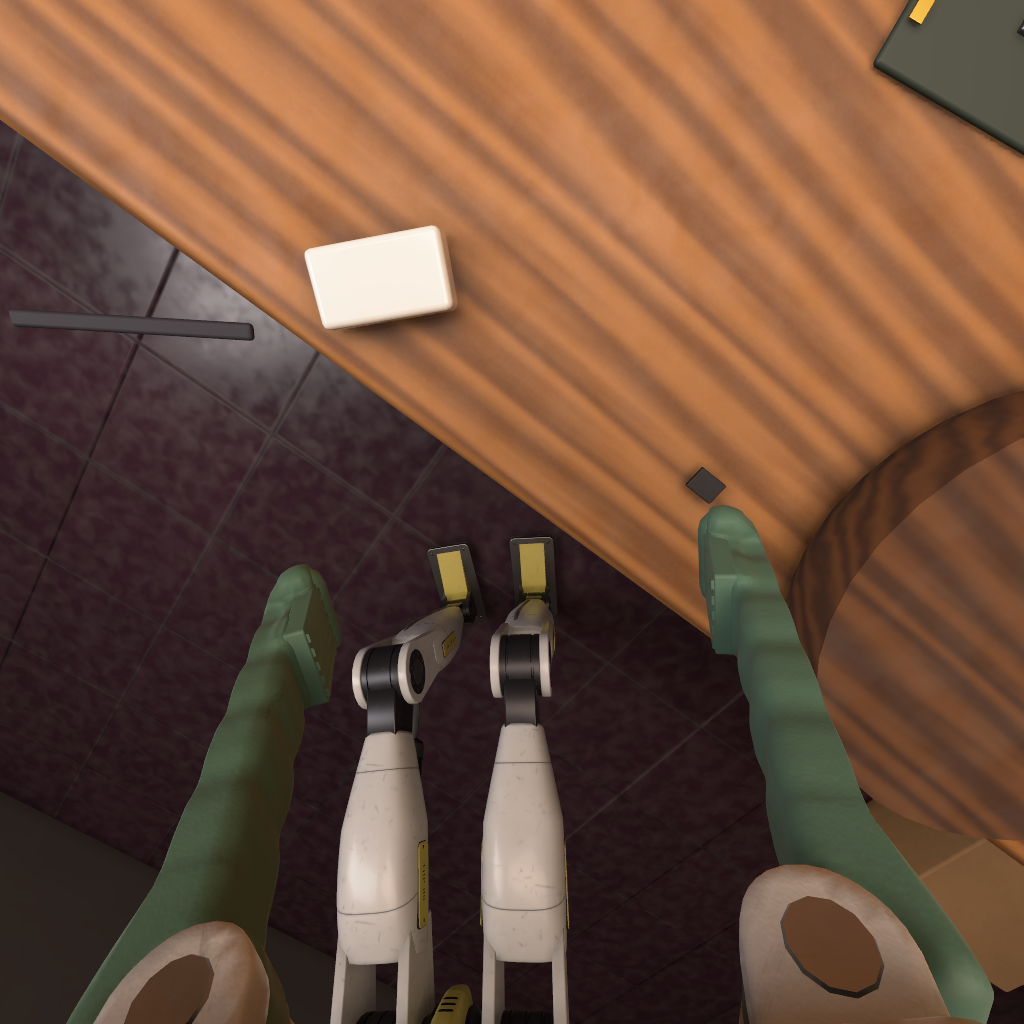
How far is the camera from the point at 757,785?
1478mm

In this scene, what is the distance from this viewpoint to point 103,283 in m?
1.089

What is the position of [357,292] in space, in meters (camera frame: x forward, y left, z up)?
(0.326, 0.100, 0.142)

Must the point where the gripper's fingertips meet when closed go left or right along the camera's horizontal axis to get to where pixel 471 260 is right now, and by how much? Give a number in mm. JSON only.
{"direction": "left", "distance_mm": 27}

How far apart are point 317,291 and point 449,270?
0.087 m

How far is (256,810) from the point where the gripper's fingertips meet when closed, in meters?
0.100

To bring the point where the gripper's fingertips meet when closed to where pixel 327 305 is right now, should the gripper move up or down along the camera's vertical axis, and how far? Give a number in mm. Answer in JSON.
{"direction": "up", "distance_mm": 157}

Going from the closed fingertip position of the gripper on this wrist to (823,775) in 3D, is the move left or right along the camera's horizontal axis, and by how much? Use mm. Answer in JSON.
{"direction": "right", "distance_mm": 47}

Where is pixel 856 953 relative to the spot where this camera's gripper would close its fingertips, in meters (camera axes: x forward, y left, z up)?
(-0.122, -0.036, -0.024)

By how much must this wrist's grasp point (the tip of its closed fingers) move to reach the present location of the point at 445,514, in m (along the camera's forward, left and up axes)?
(1.057, 0.162, 0.016)

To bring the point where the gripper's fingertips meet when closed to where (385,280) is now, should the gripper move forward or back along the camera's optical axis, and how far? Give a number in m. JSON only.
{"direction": "forward", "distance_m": 0.147}

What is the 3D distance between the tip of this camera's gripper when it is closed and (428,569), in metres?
1.142

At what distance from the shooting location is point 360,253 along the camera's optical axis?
1.042ft

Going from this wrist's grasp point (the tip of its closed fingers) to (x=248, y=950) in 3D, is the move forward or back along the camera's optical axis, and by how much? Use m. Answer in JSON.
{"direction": "back", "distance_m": 0.112}

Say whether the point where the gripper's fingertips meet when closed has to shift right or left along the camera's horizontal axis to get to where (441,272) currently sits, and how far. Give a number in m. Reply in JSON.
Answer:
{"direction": "left", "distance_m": 0.044}

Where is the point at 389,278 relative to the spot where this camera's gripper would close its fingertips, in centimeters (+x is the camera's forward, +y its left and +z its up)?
(14.6, 7.8, 17.1)

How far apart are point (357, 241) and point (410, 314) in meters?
0.052

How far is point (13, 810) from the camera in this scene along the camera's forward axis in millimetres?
1684

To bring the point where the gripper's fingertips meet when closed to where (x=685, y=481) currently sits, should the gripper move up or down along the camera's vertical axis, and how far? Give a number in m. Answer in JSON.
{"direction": "up", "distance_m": 0.046}

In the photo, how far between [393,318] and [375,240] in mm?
46
